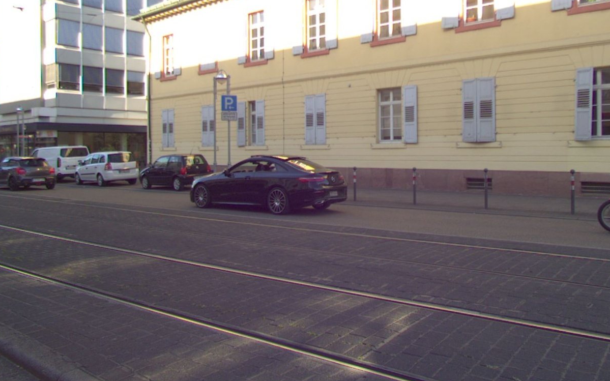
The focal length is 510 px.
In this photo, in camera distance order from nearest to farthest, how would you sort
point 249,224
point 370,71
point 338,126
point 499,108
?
point 249,224
point 499,108
point 370,71
point 338,126

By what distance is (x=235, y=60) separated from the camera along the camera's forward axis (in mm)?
23872

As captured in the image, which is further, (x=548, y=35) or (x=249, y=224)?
(x=548, y=35)

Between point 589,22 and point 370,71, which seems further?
point 370,71

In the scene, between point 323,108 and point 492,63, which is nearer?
point 492,63

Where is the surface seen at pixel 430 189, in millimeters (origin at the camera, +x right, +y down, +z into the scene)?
(4373, -28, 17538)

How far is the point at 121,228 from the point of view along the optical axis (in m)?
10.0

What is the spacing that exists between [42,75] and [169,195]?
2466 cm

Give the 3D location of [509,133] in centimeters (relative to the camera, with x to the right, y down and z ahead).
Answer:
(643, -173, 1565)

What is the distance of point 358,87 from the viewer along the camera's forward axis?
19237mm

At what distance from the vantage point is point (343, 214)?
1247 cm

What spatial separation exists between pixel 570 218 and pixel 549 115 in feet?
16.3

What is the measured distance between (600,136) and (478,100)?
3.64 metres

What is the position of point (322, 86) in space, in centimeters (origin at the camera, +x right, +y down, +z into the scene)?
(75, -412, 2041)

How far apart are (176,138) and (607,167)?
67.0 ft

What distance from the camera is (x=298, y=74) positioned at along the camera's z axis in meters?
21.3

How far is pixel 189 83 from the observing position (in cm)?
2629

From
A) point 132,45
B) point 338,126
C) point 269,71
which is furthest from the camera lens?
point 132,45

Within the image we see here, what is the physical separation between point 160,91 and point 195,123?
3.70m

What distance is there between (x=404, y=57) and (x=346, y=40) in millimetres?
2792

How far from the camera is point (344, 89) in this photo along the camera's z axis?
19705mm

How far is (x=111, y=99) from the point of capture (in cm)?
4030

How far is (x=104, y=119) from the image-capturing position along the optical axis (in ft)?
132
